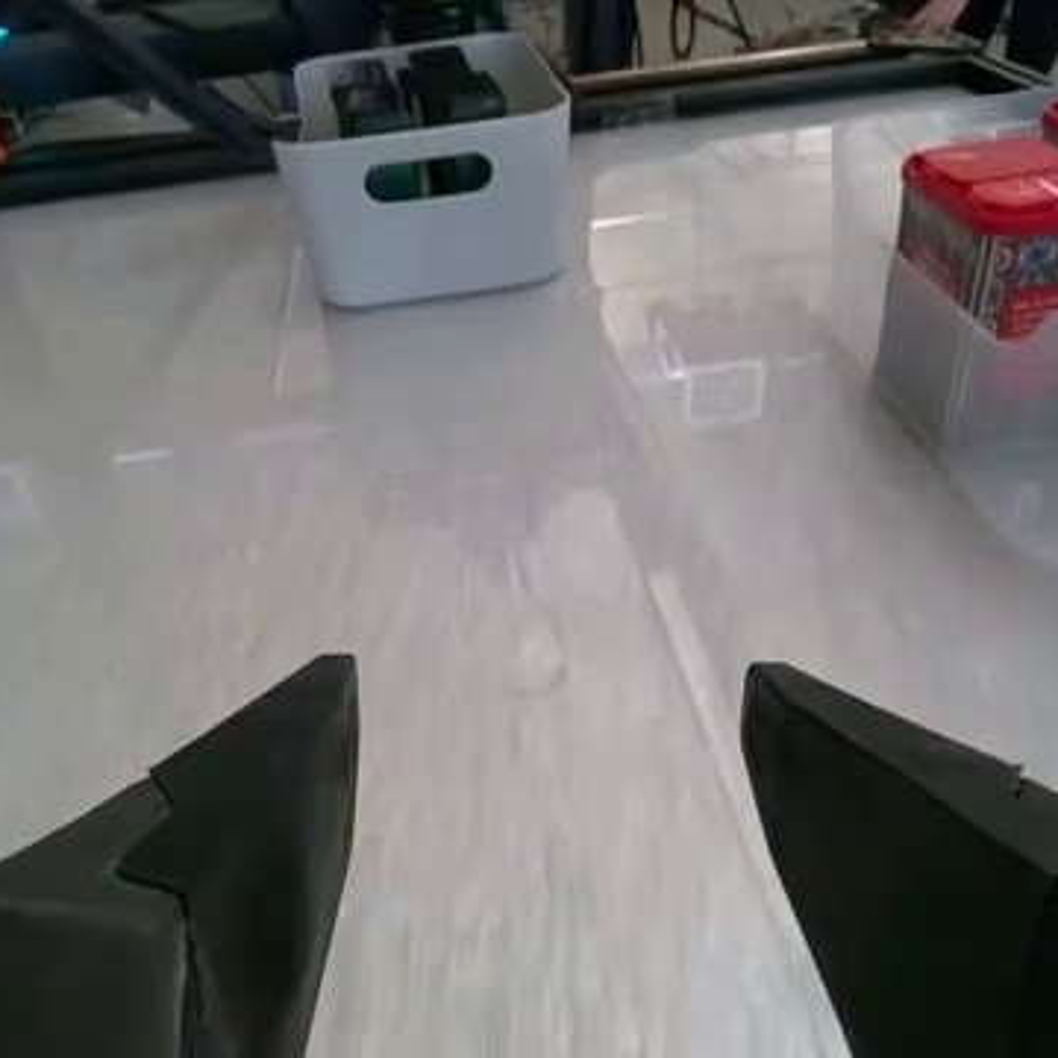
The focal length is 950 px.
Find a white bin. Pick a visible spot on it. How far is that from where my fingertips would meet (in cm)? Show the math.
Where the fingertips would meet: at (557, 696), depth ≈ 10.9 cm
White bin: at (459, 245), depth ≈ 45.5 cm
Forward = object depth - fingertip depth = 45.5 - 10.9 = 34.6 cm
Right of the fingertips ≈ -1.3 cm
Down from the fingertips ≈ -15.8 cm
Total distance = sqrt(forward^2 + right^2 + down^2) = sqrt(34.6^2 + (-1.3)^2 + (-15.8)^2) = 38.1 cm
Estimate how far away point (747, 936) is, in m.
0.197
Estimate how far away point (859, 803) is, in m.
0.080
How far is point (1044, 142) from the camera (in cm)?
31.9
